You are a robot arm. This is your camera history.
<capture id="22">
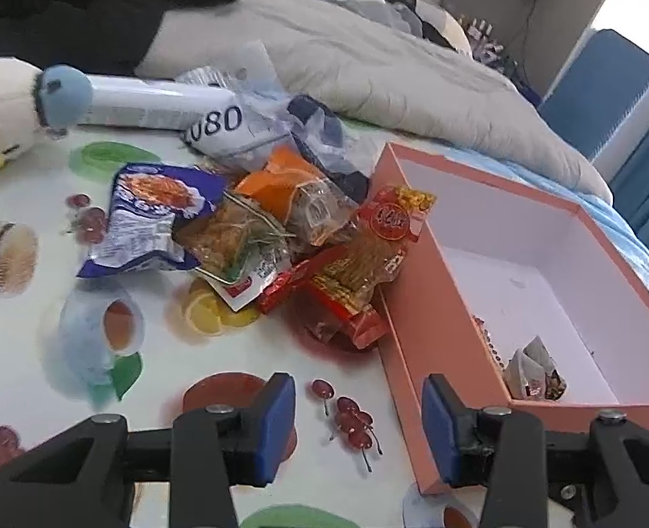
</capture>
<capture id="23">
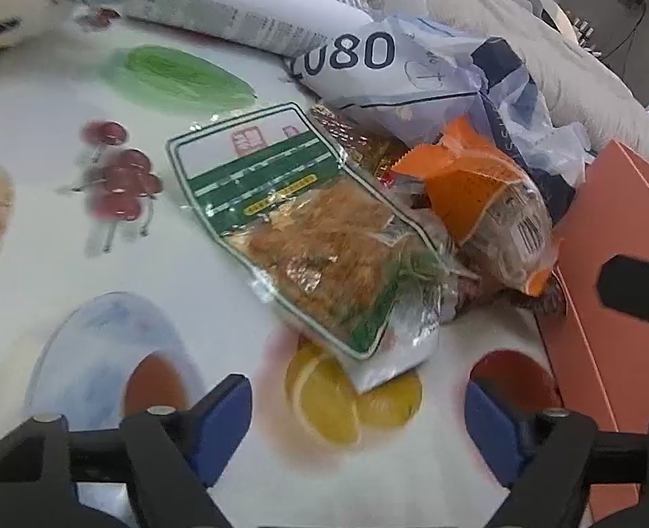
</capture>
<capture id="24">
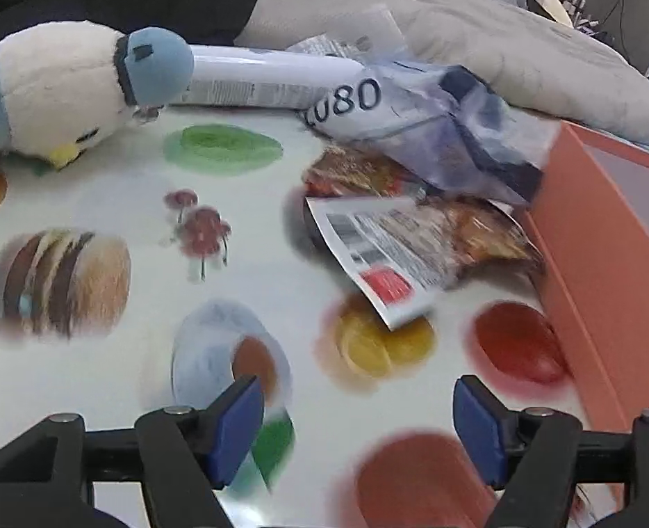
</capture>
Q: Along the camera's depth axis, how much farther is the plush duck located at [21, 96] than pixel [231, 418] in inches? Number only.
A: 7.7
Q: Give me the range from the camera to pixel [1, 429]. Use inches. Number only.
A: 8.7
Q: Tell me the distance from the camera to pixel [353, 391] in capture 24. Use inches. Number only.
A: 11.9
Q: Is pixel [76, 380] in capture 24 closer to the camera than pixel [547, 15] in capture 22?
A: yes
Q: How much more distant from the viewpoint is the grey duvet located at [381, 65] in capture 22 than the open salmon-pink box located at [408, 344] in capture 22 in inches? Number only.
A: 19.9
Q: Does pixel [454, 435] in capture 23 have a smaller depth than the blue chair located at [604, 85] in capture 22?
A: yes
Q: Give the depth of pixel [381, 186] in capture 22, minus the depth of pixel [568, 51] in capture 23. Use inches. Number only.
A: -13.7
